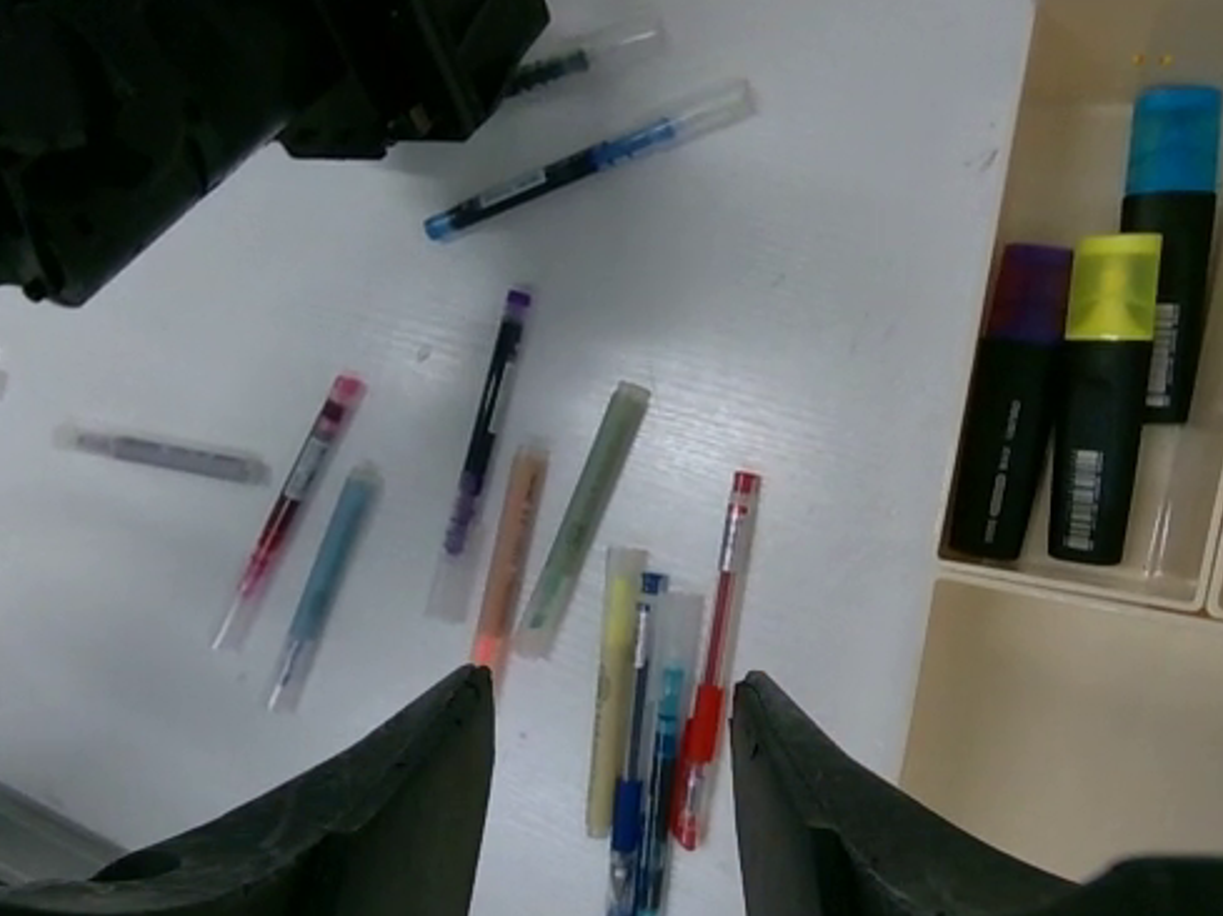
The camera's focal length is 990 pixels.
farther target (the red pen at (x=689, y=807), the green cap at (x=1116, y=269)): red pen
